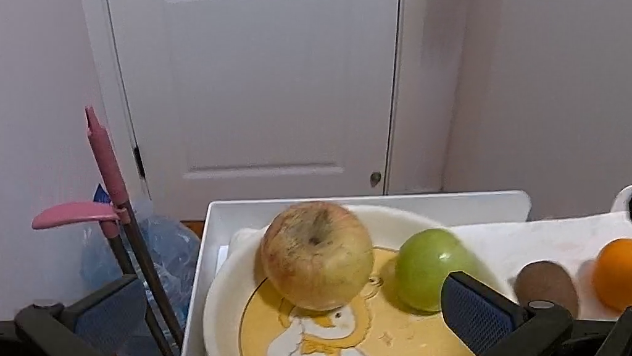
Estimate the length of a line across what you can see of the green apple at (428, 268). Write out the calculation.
True size ≈ 5.7 cm
Edges: (400, 299), (457, 238)
Size in pixels = √((457 - 400)² + (299 - 238)²) = 83 px
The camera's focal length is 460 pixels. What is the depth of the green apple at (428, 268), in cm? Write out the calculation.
Distance = focal length · true size / size in pixels = 460 · 5.7 / 83 = 31.6 cm
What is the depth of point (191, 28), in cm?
115.1
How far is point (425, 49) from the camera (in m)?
1.201
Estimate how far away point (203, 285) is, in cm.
30.1
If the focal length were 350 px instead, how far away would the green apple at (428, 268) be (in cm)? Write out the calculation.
Distance = focal length · true size / size in pixels = 350 · 5.7 / 83 = 24.0 cm
